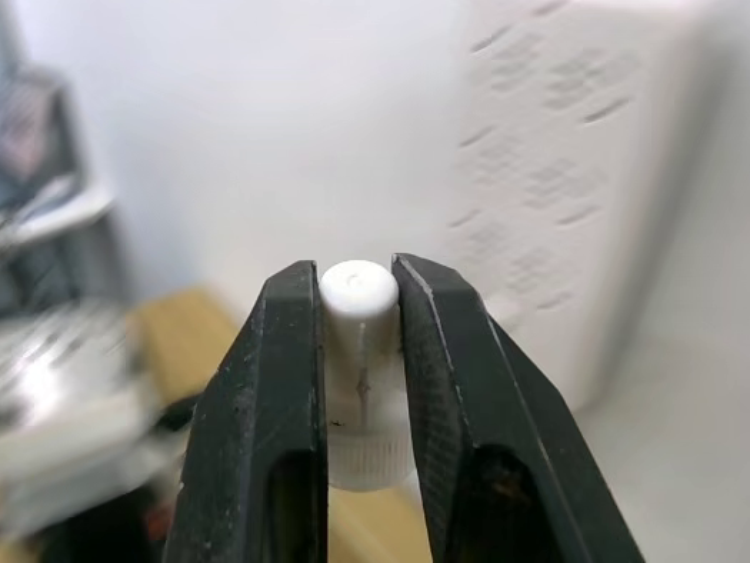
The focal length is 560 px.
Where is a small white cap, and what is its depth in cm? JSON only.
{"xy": [359, 306], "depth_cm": 8.8}
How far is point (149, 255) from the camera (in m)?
0.845
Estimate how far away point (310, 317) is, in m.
0.076
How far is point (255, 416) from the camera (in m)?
0.062
